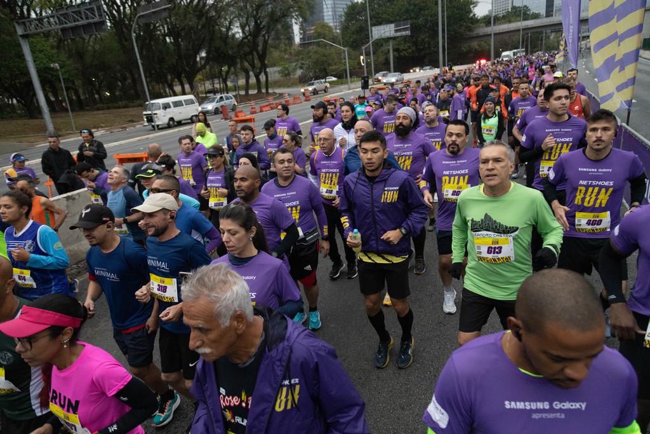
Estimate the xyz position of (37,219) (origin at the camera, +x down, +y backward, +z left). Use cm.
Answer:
(3, -558, 391)

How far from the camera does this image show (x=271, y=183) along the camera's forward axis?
4855mm

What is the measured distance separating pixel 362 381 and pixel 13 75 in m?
49.0

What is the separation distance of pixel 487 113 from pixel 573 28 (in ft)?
7.51

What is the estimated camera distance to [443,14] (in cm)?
7875

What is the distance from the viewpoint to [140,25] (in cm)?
4284

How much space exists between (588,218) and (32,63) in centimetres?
2688

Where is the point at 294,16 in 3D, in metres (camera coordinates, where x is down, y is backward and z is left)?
(-25.16, -51.56, 3.78)

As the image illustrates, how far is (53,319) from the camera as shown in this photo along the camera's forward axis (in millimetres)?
2213

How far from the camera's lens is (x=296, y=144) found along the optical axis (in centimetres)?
721

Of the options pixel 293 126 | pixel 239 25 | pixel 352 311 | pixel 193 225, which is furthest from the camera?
pixel 239 25

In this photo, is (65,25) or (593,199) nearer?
(593,199)

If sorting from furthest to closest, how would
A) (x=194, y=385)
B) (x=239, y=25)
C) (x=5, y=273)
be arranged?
1. (x=239, y=25)
2. (x=5, y=273)
3. (x=194, y=385)

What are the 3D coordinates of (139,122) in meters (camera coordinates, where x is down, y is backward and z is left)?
(-8.61, -37.69, 16.97)

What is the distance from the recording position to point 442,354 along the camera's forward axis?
4.00 metres

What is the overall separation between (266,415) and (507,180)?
232cm

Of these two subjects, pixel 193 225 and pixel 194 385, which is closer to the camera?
pixel 194 385

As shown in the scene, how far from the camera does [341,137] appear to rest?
7695 millimetres

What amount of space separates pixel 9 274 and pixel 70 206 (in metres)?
5.27

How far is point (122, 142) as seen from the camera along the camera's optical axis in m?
24.4

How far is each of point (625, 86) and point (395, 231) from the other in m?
3.94

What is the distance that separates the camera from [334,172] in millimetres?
5992

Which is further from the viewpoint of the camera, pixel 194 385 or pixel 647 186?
pixel 647 186
